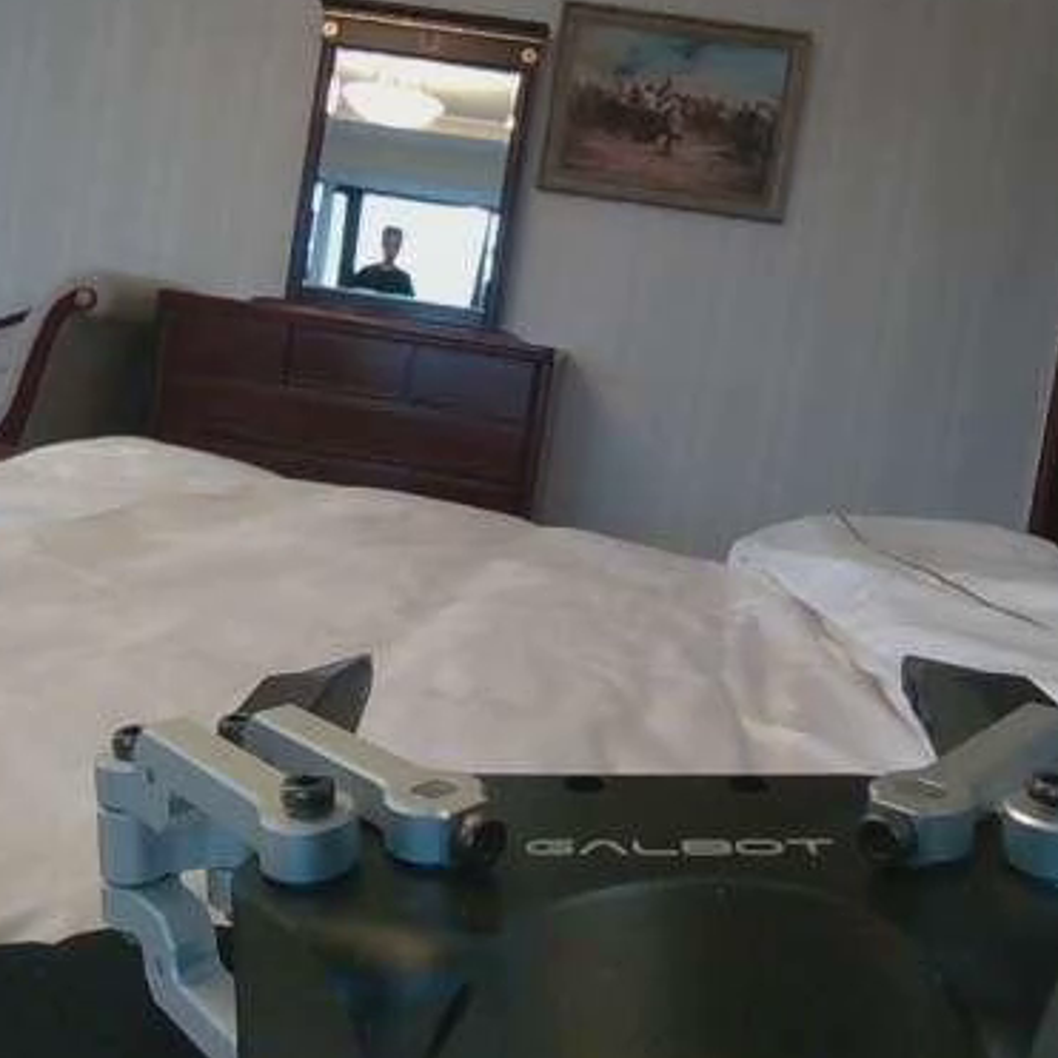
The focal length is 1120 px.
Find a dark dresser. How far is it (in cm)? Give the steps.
Position in the image: (343, 397)
Edge pixels: (158, 362), (546, 429)
Apparent span = sqrt((546 - 158)^2 + (429 - 362)^2) = 394 px
Physical span: about 113.0 cm
Distance from the camera = focal length * physical span / apparent span = 1120 * 113.0 / 394 = 321.2 cm
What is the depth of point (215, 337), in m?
3.181
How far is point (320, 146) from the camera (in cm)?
357.2
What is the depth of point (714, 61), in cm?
354.4
